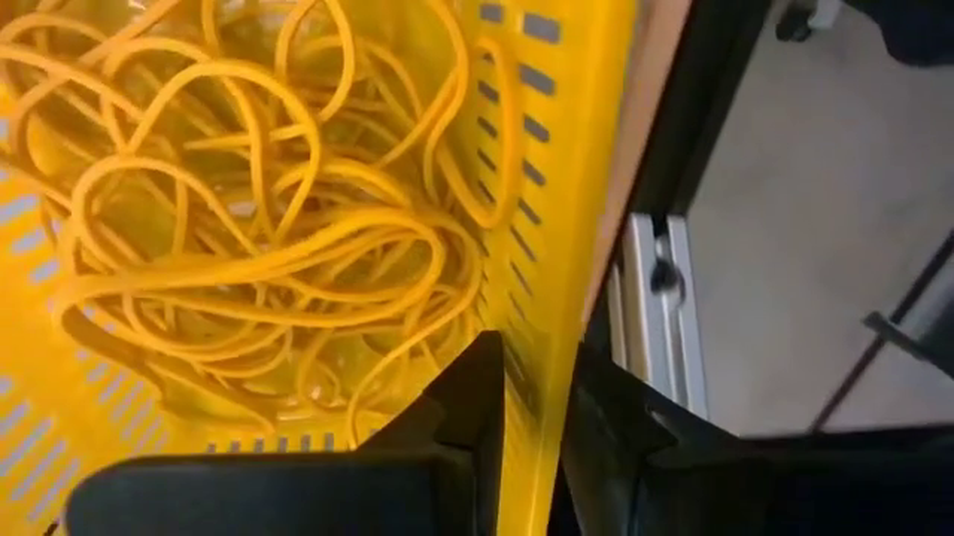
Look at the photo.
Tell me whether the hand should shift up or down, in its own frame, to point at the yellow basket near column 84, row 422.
Down
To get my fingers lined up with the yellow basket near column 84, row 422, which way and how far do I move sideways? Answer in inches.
Left by 5.0 in
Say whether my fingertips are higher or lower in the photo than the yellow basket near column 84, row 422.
Higher
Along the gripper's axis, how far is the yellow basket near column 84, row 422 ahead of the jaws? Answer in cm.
Roughly 2.0 cm
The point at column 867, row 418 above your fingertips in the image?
No
